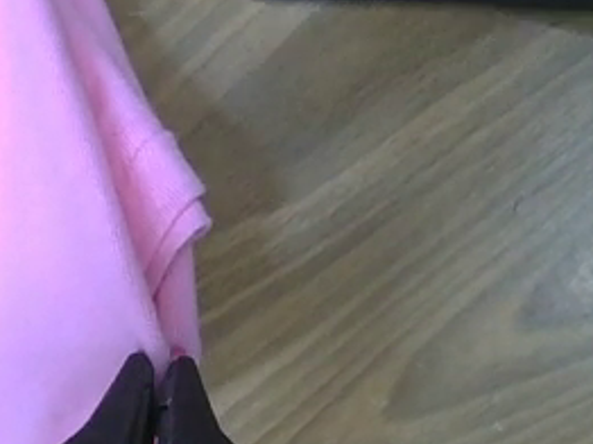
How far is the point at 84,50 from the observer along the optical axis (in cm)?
18.1

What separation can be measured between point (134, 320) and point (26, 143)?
0.044 metres

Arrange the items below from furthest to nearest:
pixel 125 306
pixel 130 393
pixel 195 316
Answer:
pixel 195 316, pixel 125 306, pixel 130 393

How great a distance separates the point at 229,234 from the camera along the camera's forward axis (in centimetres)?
20.2

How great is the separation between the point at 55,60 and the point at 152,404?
87mm

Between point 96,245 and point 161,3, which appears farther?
point 161,3

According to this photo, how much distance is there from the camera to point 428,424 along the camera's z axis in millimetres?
204

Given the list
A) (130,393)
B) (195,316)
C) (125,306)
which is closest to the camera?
(130,393)

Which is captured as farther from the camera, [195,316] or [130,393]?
[195,316]

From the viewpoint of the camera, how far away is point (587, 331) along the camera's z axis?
7.89 inches

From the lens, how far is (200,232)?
0.592 ft

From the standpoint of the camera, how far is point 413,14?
0.196 meters

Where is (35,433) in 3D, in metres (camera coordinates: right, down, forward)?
(-0.056, 0.045, 0.182)

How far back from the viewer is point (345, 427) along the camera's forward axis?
0.672 feet

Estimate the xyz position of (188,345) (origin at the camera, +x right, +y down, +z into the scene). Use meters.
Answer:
(-0.023, 0.027, 0.189)

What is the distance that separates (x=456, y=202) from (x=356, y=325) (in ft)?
0.114

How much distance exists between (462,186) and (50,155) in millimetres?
89

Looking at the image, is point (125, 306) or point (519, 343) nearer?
point (125, 306)

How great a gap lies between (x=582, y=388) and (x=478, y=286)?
1.27 inches

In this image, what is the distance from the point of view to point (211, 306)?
204 millimetres

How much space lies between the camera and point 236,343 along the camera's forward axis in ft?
0.670

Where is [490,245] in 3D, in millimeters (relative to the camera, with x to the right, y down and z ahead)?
(42, 5, 200)
